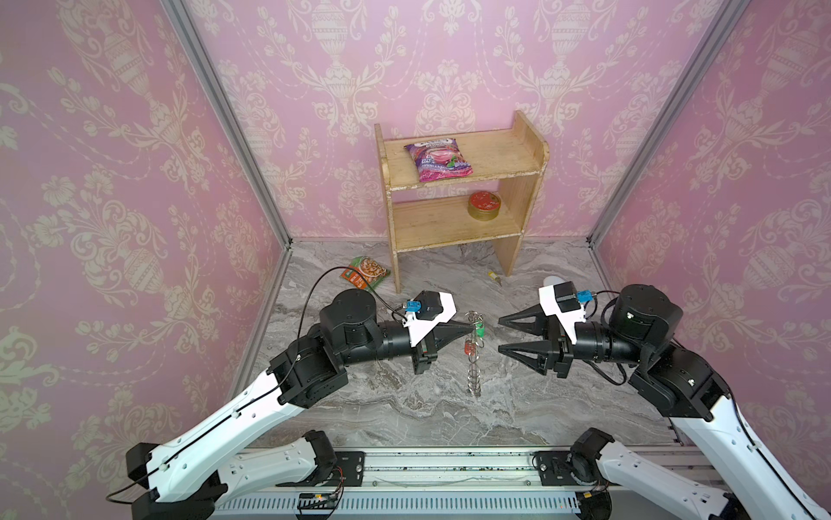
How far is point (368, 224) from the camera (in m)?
1.220
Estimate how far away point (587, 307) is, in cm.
45.5
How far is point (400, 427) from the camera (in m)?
0.810
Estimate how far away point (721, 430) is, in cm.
38.7
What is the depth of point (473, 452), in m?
0.778
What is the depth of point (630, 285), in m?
0.437
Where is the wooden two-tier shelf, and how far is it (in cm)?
(485, 187), 108.9 cm
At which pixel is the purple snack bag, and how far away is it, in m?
(441, 159), 0.772 m
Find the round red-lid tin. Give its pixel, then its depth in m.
(484, 206), 0.980 m
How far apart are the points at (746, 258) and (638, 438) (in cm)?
47.6
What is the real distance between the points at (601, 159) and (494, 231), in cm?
41.9
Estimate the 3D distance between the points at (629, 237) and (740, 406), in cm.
55.7
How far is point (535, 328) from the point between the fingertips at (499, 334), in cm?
6.6
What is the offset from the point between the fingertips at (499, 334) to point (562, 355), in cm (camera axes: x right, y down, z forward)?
7.0, 1.6, -7.2
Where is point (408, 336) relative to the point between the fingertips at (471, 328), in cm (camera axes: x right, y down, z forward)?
-9.8, 0.1, -5.2
